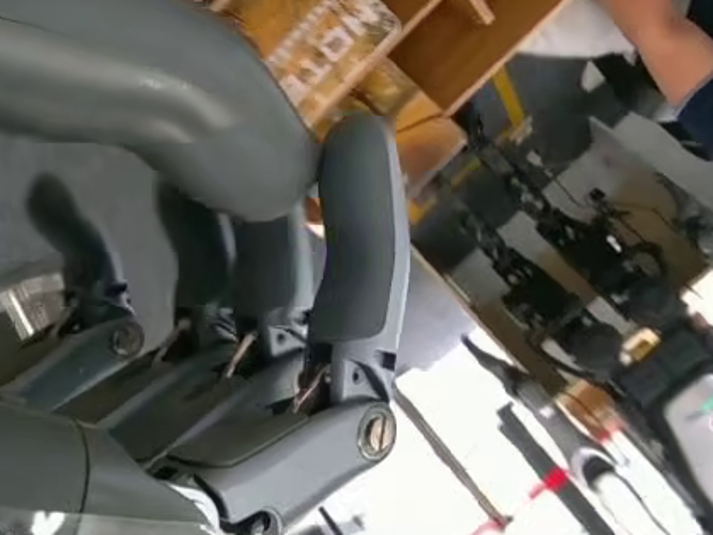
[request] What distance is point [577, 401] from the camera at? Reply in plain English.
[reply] 236.8 cm, roughly.
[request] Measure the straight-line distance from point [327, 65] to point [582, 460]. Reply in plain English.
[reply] Around 185.1 cm.
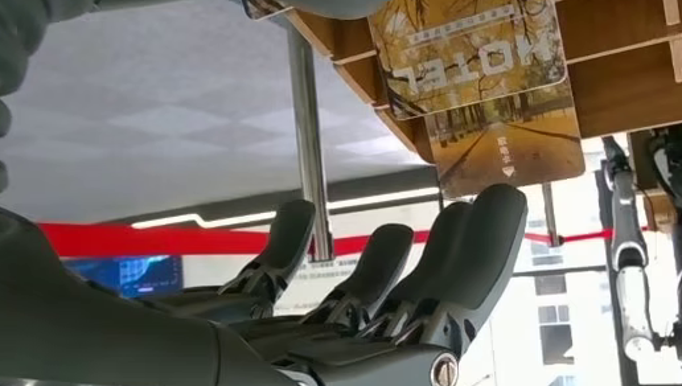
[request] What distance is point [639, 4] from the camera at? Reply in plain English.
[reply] 16.3 cm, roughly.
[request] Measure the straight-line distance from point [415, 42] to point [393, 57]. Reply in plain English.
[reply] Around 0.9 cm.
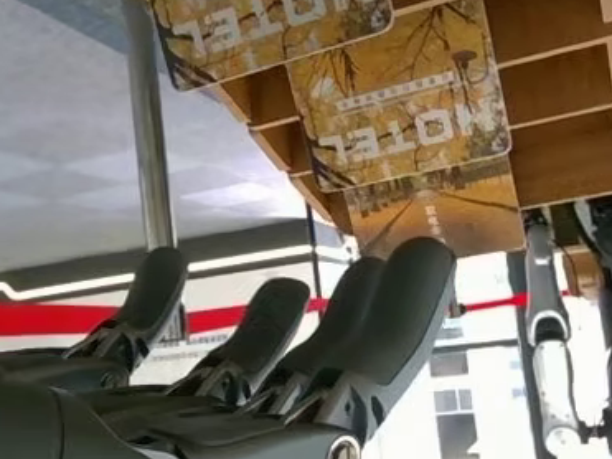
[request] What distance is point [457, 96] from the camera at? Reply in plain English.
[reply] 19.1 cm, roughly.
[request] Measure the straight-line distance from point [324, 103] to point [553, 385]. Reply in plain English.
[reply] Around 189.2 cm.
